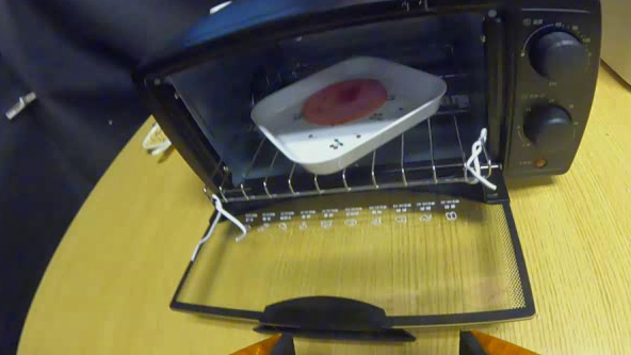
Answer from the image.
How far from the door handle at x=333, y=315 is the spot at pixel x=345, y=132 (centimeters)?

Roughly 14.8 centimetres in a straight line.

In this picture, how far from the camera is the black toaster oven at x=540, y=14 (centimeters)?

Somewhere near 15.0 centimetres.

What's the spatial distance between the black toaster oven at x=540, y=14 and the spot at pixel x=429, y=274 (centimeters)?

Looks like 21.4 centimetres.

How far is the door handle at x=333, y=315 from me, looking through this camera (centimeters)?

21.3 centimetres or so.

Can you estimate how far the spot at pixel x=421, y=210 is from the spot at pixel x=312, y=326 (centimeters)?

About 13.9 centimetres apart.

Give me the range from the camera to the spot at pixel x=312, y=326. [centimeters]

21.2 centimetres, roughly.

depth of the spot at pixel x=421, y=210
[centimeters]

It's 27.7 centimetres away.

